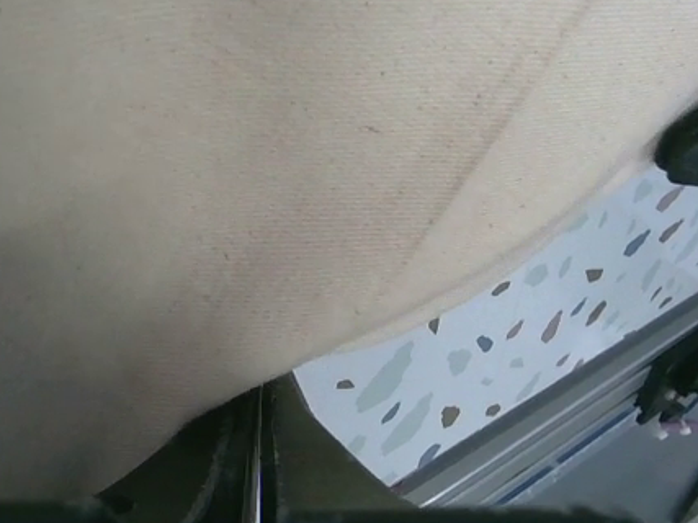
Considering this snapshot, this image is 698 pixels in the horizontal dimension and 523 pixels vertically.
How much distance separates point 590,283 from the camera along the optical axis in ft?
1.047

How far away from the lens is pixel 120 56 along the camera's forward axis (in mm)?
107

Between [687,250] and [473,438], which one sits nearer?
[473,438]

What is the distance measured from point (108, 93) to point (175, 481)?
0.224ft

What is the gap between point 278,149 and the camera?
0.127 m

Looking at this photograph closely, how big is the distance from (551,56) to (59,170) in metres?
0.106

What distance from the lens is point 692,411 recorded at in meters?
0.603

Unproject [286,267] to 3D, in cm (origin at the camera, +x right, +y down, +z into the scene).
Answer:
(-1.4, 0.1, 14.0)

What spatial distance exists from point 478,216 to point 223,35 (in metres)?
0.080

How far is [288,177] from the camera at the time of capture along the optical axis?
0.131m

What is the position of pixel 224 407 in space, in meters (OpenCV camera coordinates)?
(-0.022, 0.025, 0.109)

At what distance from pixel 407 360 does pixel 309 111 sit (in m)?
0.147

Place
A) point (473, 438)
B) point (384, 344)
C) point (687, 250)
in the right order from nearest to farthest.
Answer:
point (384, 344) → point (473, 438) → point (687, 250)

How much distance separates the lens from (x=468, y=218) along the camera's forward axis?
162mm

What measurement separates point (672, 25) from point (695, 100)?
3.7 centimetres

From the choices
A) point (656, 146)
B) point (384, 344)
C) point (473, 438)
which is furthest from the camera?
point (473, 438)

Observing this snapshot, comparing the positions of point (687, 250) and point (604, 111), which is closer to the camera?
point (604, 111)

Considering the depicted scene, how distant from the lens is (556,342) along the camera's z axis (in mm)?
333

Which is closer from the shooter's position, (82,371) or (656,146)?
(82,371)

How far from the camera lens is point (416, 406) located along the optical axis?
278 mm

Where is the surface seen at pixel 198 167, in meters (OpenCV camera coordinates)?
(-0.030, -0.019, 0.124)

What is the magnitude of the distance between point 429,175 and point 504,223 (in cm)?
3.6

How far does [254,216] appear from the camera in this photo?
13.3 cm
